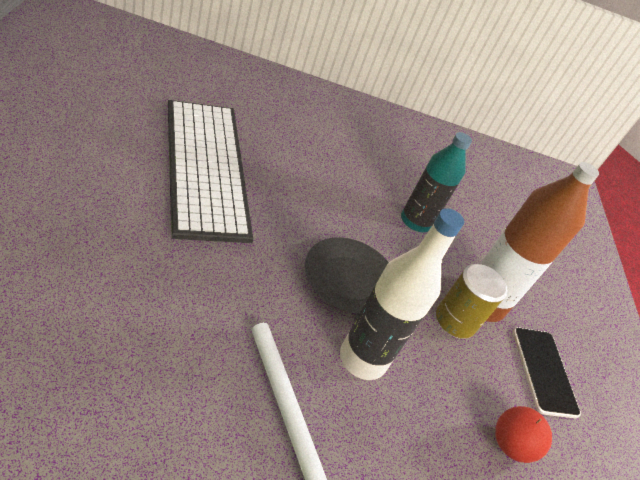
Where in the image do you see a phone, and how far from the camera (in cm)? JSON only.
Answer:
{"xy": [546, 373], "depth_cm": 95.1}

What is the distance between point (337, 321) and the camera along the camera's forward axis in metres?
0.910

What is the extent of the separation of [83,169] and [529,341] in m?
0.799

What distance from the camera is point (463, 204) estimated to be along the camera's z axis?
1216mm

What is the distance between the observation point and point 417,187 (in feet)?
3.522

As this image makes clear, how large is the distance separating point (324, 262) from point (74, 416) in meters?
0.446

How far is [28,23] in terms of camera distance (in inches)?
47.53

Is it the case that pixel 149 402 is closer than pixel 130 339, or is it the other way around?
pixel 149 402

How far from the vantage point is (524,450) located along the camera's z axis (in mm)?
789

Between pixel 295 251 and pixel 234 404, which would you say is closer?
pixel 234 404

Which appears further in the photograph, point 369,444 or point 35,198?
point 35,198

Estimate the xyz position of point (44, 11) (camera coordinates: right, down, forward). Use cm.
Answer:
(-58.9, -48.8, 125.3)

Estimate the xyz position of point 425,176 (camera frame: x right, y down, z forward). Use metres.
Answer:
(0.188, -0.113, 1.048)

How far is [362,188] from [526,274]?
371mm

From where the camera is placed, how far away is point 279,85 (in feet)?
4.338

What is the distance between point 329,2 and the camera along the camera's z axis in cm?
127.2

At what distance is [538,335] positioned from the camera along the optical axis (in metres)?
1.005

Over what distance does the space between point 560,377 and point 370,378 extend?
0.335 meters
